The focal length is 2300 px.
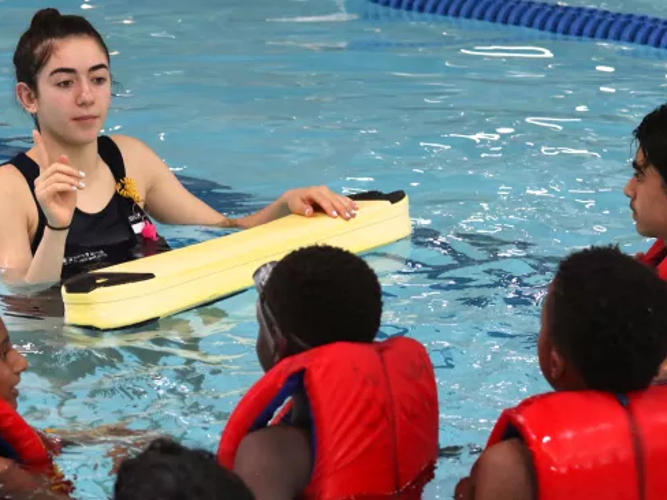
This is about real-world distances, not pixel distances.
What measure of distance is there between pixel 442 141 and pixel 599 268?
8028mm

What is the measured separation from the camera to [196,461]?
338 cm

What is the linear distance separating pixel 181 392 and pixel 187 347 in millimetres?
740

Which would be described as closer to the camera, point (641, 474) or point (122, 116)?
point (641, 474)

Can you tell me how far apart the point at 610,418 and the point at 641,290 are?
284mm

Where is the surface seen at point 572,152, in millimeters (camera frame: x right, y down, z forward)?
(1299, -532, 12524)

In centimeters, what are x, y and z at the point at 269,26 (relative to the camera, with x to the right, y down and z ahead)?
(-52, -181, 1863)

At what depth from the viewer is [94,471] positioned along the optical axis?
6.14m

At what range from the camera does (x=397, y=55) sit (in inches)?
661

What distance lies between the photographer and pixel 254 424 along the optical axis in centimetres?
523

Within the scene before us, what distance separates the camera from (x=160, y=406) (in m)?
7.13

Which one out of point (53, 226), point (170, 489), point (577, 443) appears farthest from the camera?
point (53, 226)

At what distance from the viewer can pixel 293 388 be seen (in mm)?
5222

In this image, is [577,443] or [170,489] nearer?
[170,489]

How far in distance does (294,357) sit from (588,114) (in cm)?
891

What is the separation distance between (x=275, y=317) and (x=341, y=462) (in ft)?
1.38

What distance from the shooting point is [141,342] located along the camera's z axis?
809 cm

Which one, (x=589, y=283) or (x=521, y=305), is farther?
(x=521, y=305)

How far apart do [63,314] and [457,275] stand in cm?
186

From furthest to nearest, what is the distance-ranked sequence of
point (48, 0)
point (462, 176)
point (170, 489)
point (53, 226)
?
point (48, 0), point (462, 176), point (53, 226), point (170, 489)

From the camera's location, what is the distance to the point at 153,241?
368 inches

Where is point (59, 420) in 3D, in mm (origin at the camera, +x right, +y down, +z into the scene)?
(-836, 519, 7009)

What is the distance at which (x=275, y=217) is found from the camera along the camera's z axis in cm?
960
